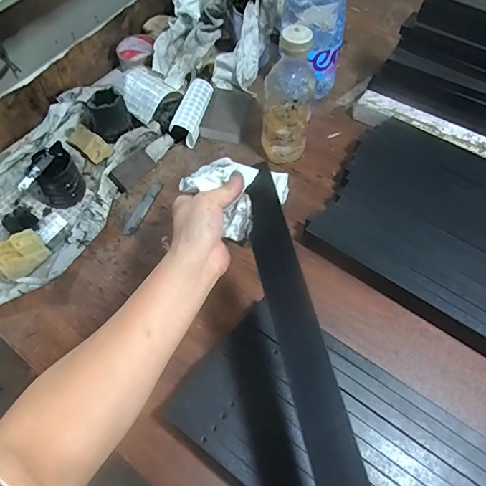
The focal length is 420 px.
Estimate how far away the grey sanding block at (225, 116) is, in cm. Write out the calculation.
Edge pixels: (236, 90), (221, 141)
Actual size ≈ 9.1 cm
Size in pixels = sqrt((236 - 221)^2 + (141 - 90)^2) = 53 px
Depth = focal length * actual size / size in pixels = 420 * 9.1 / 53 = 72.1 cm
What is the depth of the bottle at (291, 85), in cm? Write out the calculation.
Edge pixels: (293, 23), (285, 164)
Actual size ≈ 20.2 cm
Size in pixels = sqrt((293 - 285)^2 + (164 - 23)^2) = 141 px
Depth = focal length * actual size / size in pixels = 420 * 20.2 / 141 = 60.2 cm
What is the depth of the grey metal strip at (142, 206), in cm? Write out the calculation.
Edge pixels: (157, 184), (126, 234)
Actual size ≈ 9.2 cm
Size in pixels = sqrt((157 - 126)^2 + (234 - 184)^2) = 59 px
Depth = focal length * actual size / size in pixels = 420 * 9.2 / 59 = 65.5 cm
